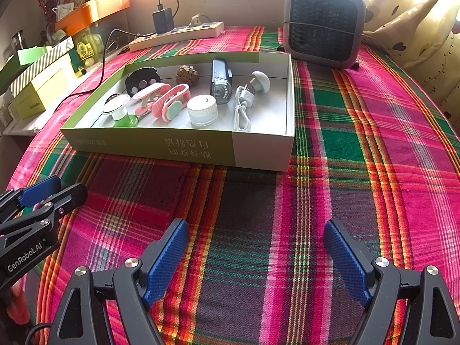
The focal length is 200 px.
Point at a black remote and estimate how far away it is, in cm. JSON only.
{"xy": [221, 80], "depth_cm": 17.7}
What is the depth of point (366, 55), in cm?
33.8
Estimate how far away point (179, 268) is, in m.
0.105
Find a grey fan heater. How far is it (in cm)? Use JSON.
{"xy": [324, 22], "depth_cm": 20.8}
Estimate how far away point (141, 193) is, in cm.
13.6
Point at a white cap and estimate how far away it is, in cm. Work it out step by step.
Position in the image: (202, 110)
Endpoints: (188, 113), (217, 107)
Span in pixels = √((217 − 188)² + (113 − 107)²) = 30 px
Real span ≈ 2.6 cm
Depth = focal length × real span / span in pixels = 200 × 2.6 / 30 = 17.3 cm
